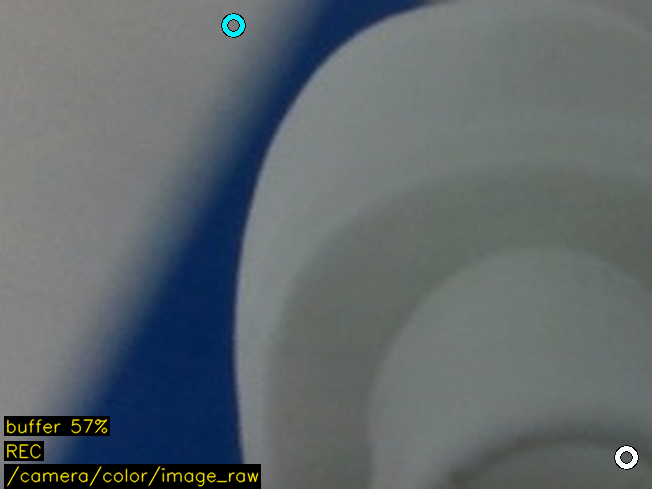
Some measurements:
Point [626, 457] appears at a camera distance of 11.6 centimetres.
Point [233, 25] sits 18.1 centimetres from the camera.
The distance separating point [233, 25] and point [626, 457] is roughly 8.9 centimetres.
